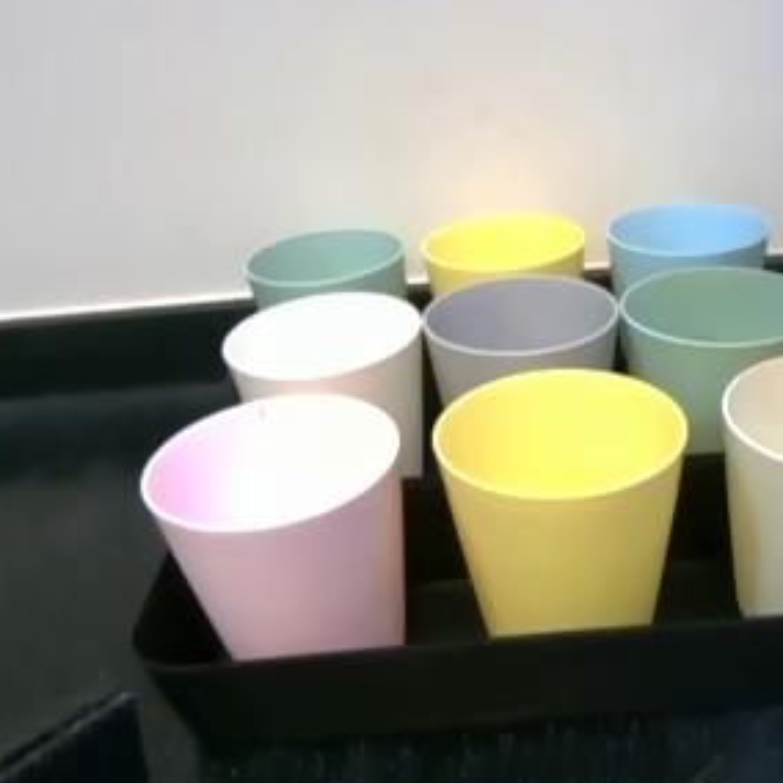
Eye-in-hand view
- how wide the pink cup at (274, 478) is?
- approx. 69 mm
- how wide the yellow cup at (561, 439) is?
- approx. 67 mm
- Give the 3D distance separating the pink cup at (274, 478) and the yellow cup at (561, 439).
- approx. 98 mm
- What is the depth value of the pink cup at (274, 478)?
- approx. 300 mm
